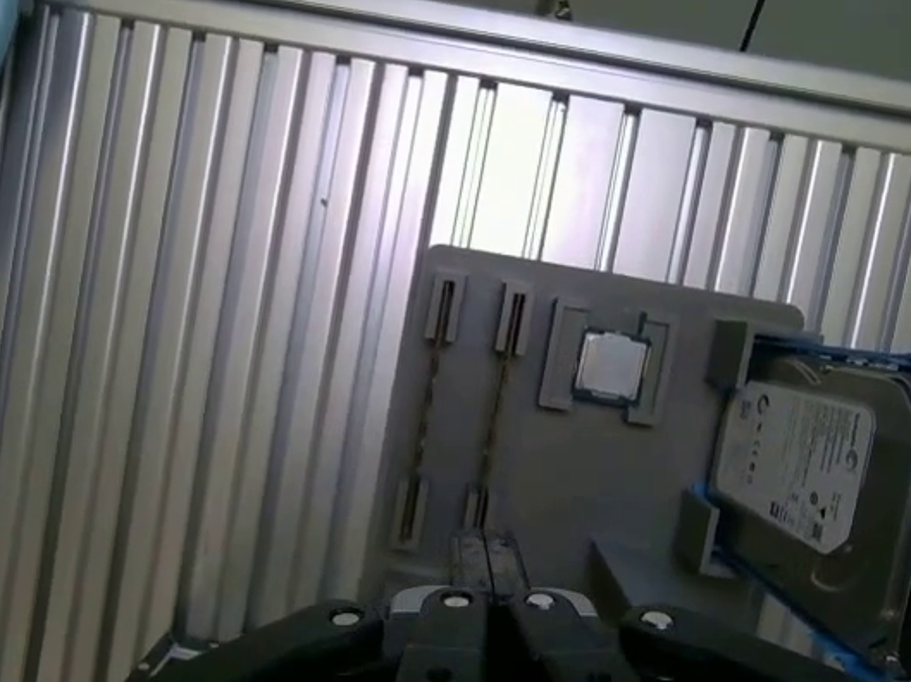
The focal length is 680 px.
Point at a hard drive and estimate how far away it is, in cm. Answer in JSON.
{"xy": [829, 450], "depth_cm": 26.5}
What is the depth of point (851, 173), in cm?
36.3
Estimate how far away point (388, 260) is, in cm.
37.0
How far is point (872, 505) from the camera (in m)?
0.24
